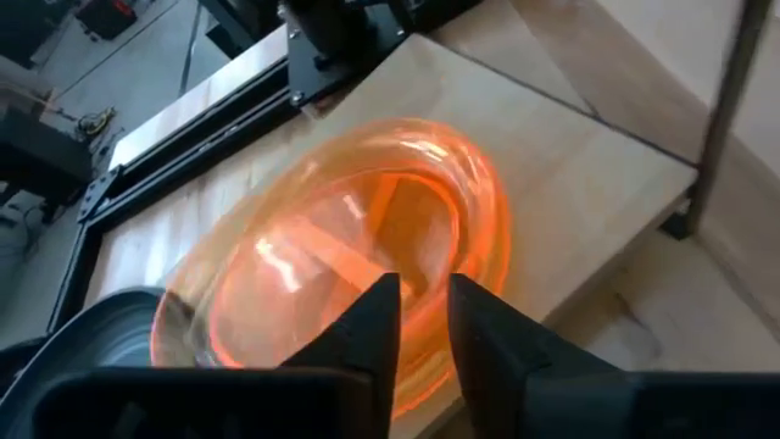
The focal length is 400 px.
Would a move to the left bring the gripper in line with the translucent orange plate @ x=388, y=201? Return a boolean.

True

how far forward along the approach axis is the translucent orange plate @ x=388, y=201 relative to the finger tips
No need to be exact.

8 cm along the approach axis.

